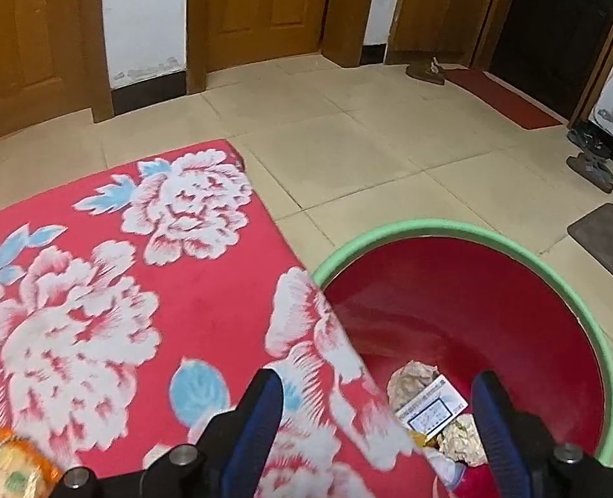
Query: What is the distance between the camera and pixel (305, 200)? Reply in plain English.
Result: Roughly 119 cm from the viewpoint.
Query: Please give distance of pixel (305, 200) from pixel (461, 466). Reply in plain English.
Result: Somewhere around 92 cm.
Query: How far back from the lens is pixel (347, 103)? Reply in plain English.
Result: 169 cm from the camera.
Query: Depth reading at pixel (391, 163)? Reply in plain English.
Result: 137 cm.
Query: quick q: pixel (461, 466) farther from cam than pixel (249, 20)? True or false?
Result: False
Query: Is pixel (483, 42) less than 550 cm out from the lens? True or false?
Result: True
